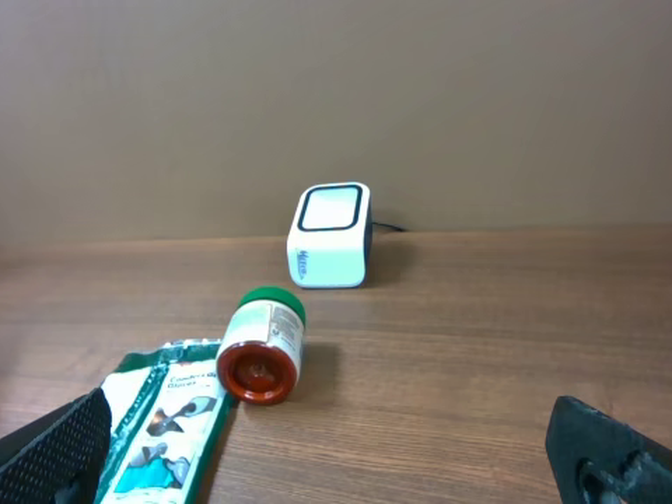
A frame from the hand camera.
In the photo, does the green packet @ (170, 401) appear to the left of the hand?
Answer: yes
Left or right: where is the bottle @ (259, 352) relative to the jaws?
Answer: left
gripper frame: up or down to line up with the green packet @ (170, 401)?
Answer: down
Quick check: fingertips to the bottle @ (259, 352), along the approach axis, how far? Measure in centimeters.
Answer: 20.4 cm
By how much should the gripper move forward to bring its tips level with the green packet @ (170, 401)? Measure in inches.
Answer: 8.1 in
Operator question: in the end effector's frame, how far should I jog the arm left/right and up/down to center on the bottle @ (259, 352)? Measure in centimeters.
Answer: left: 5.3 cm; down: 13.8 cm
